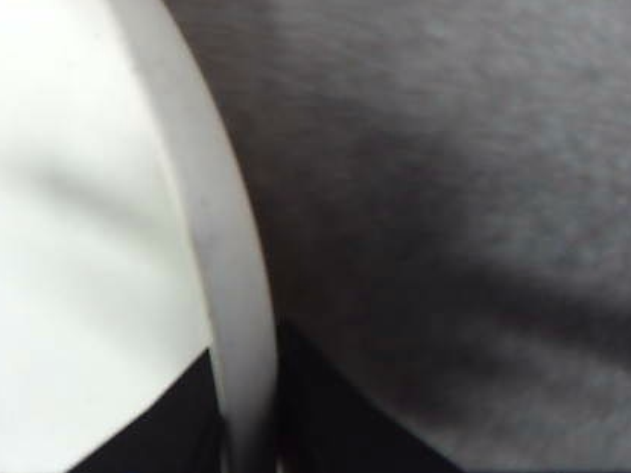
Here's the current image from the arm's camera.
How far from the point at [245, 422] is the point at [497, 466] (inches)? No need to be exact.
roughly 2 inches
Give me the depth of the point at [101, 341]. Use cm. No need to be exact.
roughly 17 centimeters
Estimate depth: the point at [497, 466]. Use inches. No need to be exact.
roughly 5 inches
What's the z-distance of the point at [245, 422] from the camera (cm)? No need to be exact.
roughly 10 centimeters
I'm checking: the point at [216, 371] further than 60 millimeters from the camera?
yes
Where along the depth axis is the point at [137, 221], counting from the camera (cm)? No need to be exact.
roughly 15 centimeters
